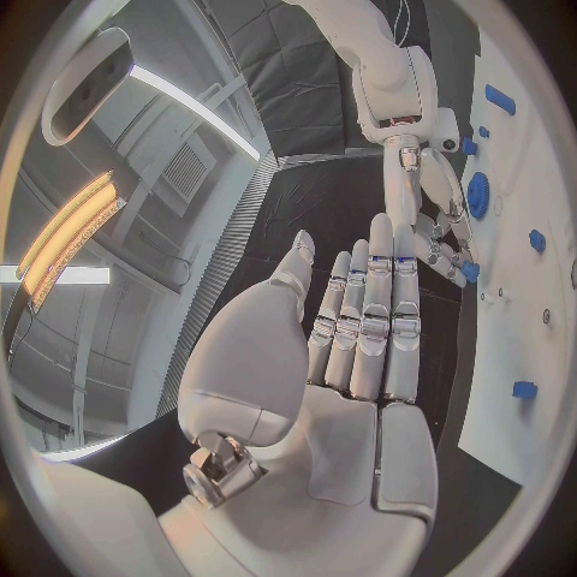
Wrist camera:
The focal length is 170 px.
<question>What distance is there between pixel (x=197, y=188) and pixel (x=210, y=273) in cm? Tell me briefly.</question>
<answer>Estimated: 125.3 cm.</answer>
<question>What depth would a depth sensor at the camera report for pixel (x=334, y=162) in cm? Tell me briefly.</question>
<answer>Roughly 109.0 cm.</answer>
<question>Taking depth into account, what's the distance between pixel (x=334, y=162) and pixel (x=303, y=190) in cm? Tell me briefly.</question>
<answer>Close to 32.0 cm.</answer>
